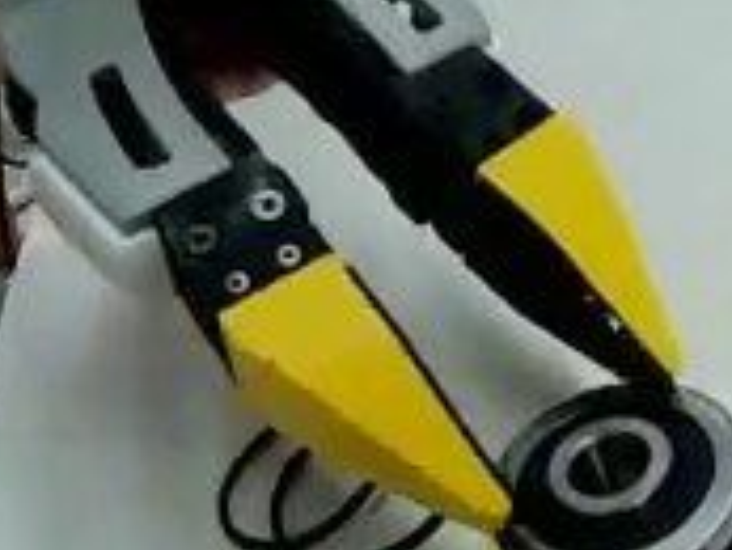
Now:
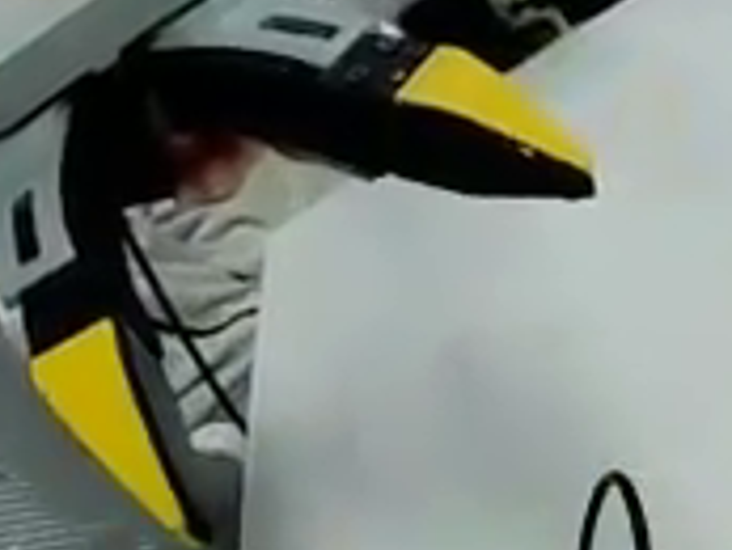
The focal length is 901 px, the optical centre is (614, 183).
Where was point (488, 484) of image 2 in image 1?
hidden
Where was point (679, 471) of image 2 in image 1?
hidden
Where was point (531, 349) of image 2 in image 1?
hidden
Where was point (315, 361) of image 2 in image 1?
hidden
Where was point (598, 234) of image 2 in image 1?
hidden
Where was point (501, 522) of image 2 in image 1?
hidden
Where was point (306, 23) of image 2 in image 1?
moved
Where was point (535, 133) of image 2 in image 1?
moved
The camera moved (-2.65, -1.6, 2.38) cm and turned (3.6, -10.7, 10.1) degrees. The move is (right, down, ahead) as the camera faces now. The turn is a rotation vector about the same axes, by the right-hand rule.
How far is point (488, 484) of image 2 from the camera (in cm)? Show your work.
Same point in image 1: hidden, so can't triangulate
Depth by eye: about 24.2 cm
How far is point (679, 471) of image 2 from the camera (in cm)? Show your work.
Same point in image 1: hidden, so can't triangulate
Depth by eye: about 21.0 cm
